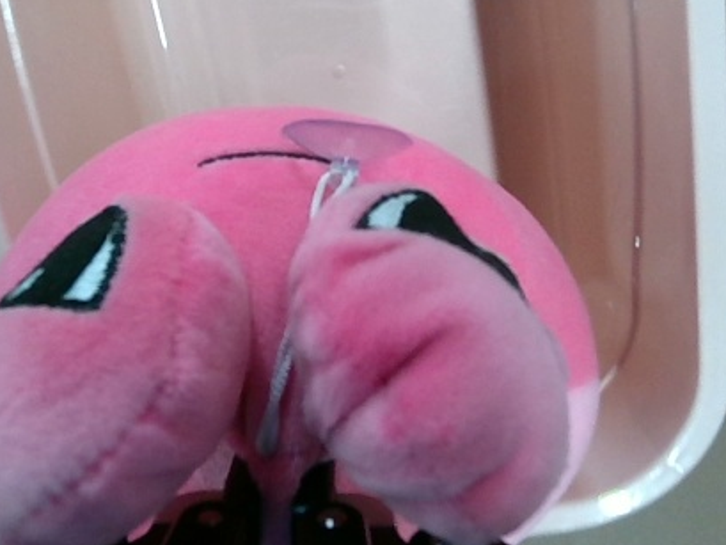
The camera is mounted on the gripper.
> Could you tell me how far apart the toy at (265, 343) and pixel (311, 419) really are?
1.8cm.
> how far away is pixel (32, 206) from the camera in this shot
24.7cm.
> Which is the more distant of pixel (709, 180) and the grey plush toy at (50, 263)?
No grey plush toy in this image.
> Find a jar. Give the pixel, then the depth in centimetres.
Not found.
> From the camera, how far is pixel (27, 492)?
8.6cm.
